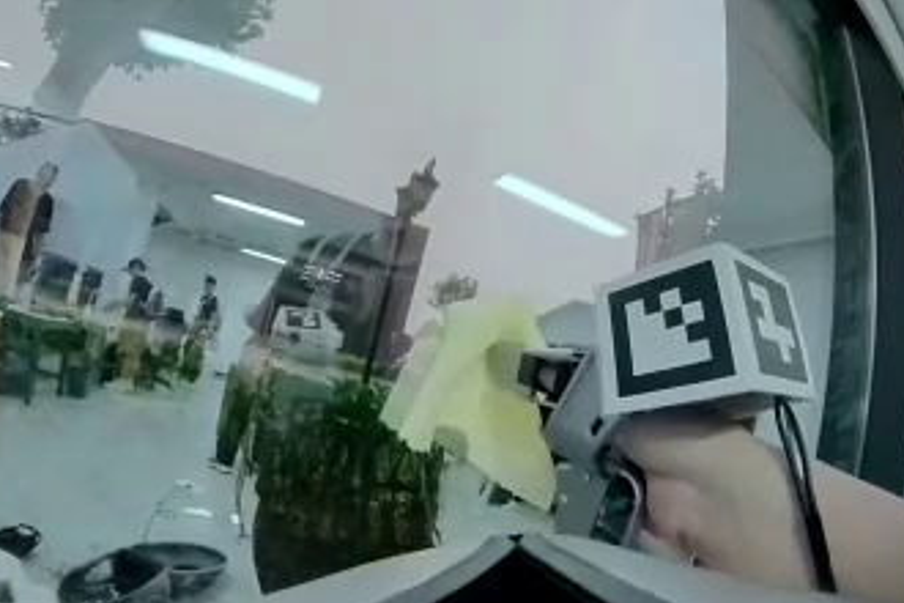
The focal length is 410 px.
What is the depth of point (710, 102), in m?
0.80
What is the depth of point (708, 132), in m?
0.79
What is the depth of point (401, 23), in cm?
52.5
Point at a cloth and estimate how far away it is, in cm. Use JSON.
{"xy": [480, 396], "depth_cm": 27.7}
